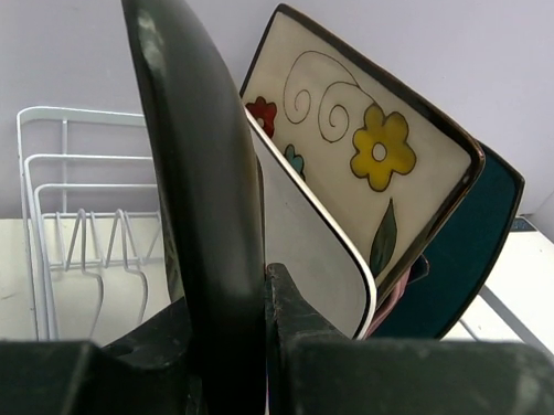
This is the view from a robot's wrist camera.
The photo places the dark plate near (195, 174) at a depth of 2.8 inches.
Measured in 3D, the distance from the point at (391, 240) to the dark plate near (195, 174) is 6.8 inches.
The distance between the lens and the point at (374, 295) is 7.6 inches.
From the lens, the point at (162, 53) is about 2.6 inches away.
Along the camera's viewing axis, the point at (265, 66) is 13.4 inches out.
